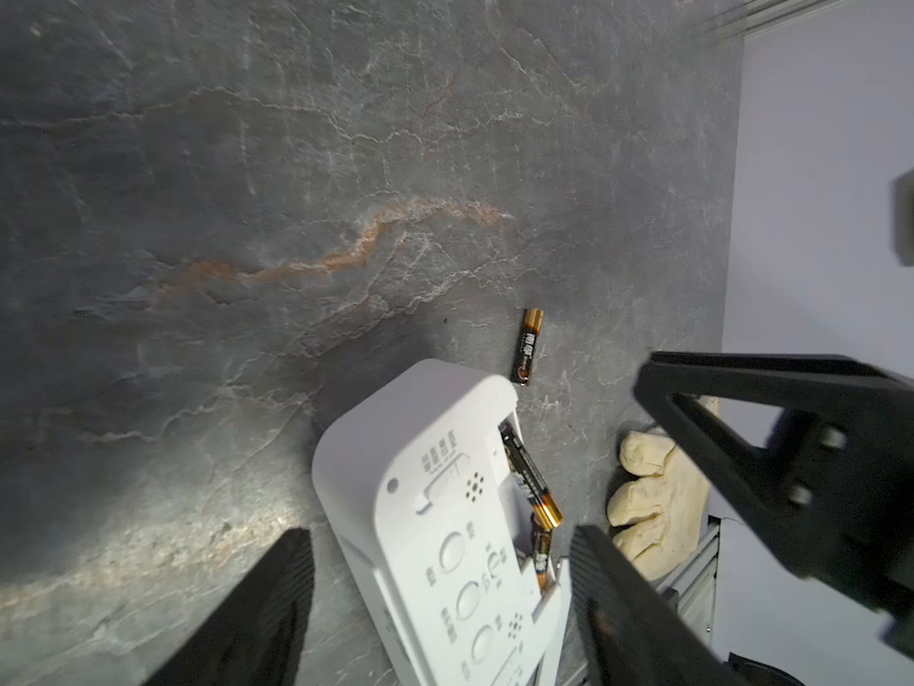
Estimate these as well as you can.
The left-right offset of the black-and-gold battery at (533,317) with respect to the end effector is 59mm right.
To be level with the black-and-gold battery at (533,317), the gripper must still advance 149mm.
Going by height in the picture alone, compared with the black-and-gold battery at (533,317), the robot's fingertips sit lower.
